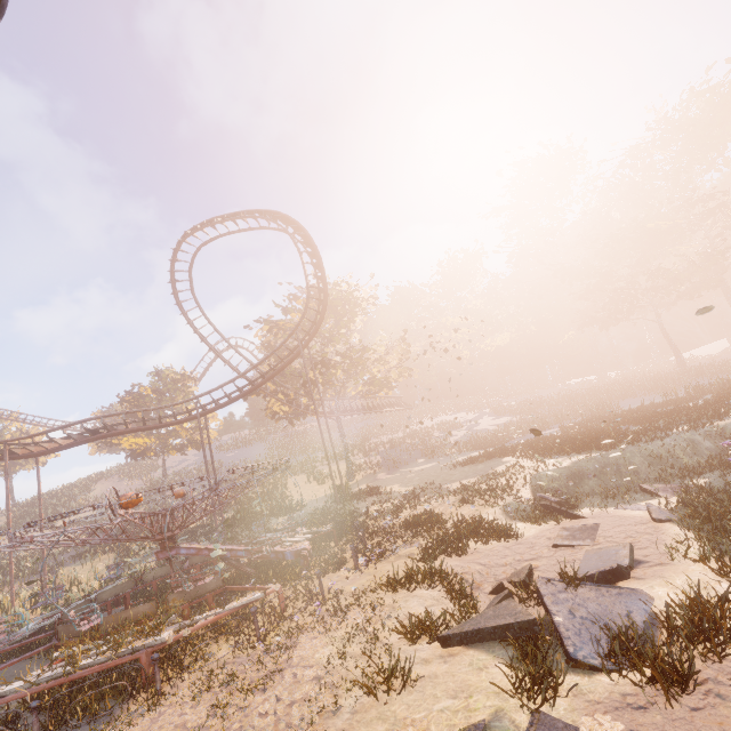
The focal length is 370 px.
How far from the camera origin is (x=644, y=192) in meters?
50.4

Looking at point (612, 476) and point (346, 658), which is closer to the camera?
point (346, 658)

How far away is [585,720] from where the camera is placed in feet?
14.5

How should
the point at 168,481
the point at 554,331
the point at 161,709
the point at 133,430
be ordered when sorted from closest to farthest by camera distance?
the point at 161,709, the point at 133,430, the point at 168,481, the point at 554,331

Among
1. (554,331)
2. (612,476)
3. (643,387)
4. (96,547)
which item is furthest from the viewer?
(554,331)

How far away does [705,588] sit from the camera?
609 centimetres

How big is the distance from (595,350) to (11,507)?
309 ft

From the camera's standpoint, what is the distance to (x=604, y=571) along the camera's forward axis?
7.40m

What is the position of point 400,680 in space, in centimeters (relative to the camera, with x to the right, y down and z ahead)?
(58, 528, 614)

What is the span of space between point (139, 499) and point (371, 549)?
24.1ft

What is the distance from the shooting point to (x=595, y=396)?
43156 mm

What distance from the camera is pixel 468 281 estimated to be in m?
62.0

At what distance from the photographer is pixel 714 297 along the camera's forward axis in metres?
67.6

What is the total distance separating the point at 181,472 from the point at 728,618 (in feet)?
214

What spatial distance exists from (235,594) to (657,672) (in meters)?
11.4

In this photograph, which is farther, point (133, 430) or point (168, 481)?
point (168, 481)

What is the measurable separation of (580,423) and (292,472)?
29.7m

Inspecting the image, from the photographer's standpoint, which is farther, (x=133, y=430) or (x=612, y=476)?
(x=133, y=430)

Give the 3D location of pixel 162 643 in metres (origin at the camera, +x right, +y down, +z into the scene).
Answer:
(-4.50, 6.17, 8.11)

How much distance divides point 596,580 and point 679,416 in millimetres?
16005

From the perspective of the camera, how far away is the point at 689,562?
7250 mm

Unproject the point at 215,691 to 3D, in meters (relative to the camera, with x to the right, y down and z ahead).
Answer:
(-2.76, 5.99, 6.72)

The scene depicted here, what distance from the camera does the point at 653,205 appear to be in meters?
50.6
